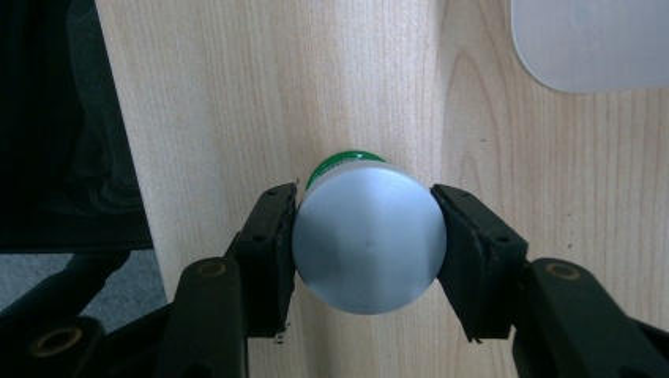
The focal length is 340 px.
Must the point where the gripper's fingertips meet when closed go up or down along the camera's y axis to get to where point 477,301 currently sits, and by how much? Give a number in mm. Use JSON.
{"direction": "down", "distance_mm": 18}

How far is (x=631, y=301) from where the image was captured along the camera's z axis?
0.500 ft

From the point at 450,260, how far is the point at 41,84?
0.773 feet

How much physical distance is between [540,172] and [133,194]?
0.258 meters

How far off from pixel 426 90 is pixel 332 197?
74 mm

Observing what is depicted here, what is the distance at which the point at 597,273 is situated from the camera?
149 millimetres

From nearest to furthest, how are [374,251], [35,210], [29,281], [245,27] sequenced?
[374,251]
[245,27]
[35,210]
[29,281]

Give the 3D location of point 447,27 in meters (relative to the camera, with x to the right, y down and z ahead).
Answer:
(0.042, -0.060, 0.128)

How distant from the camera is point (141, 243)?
30.4 centimetres

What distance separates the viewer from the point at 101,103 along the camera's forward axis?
0.682 feet

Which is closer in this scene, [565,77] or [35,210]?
[565,77]

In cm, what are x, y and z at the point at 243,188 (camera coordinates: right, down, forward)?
(-3.6, 0.0, 13.9)

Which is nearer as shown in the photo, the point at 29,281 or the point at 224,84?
the point at 224,84

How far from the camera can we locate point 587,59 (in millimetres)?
131

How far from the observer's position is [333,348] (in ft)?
0.506

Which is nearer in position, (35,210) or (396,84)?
(396,84)

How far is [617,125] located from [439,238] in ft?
0.356

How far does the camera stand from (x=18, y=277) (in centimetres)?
79.5

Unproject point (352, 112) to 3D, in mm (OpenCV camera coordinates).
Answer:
(7, -30, 133)

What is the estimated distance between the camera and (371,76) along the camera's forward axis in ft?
0.430

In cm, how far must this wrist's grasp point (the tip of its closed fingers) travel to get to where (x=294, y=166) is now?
3.8

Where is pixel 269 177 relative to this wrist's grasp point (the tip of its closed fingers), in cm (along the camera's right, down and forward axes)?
(-3.5, -1.1, 2.6)

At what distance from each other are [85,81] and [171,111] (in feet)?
0.371

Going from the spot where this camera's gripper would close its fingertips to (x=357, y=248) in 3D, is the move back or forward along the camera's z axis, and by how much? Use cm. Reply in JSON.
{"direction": "back", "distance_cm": 2.9}

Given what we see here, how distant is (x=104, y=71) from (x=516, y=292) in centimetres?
23.4

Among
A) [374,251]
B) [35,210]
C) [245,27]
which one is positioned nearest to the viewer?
[374,251]

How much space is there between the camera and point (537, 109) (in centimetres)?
13.5
